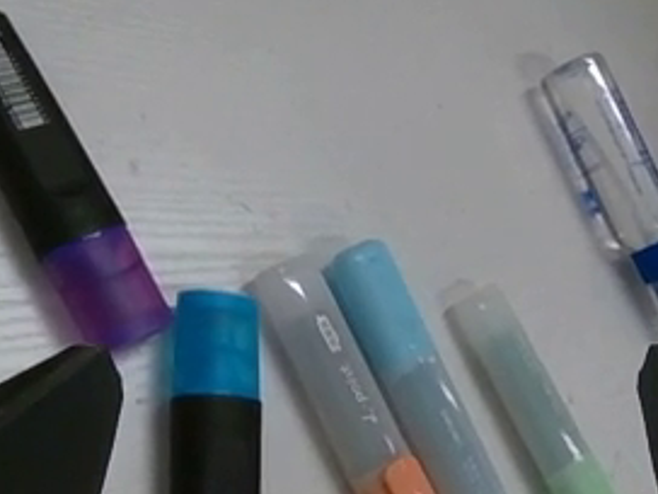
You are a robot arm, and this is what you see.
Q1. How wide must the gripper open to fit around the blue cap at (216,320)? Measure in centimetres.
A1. 2.4 centimetres

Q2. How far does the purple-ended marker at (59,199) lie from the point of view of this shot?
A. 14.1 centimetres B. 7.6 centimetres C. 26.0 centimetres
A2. C. 26.0 centimetres

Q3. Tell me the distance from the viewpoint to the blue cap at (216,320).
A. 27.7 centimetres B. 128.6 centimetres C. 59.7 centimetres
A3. A. 27.7 centimetres

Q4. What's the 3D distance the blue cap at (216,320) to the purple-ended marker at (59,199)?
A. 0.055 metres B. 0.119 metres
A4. A. 0.055 metres

